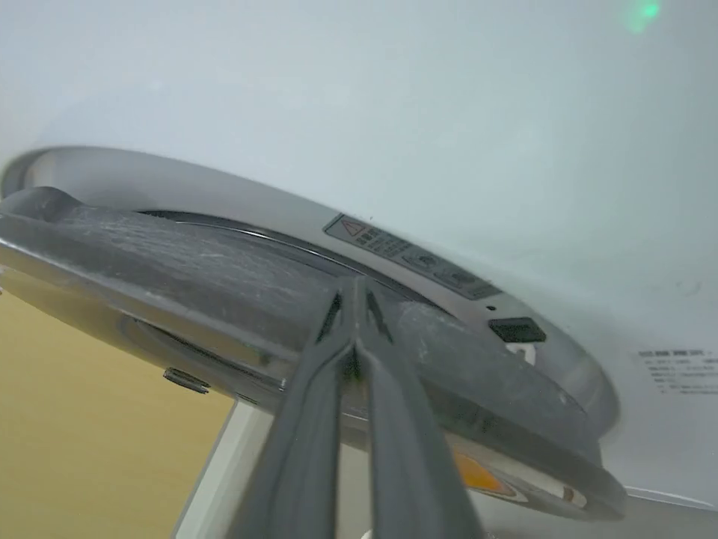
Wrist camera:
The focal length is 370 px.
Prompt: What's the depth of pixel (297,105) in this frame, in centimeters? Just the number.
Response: 9.3

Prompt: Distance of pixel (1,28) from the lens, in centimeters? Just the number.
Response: 9.8

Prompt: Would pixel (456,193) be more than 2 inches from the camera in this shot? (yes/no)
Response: Yes.

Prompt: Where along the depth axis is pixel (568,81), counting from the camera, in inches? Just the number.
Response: 2.8

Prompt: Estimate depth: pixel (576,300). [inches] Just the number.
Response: 5.1

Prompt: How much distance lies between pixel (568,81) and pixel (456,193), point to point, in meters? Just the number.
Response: 0.038

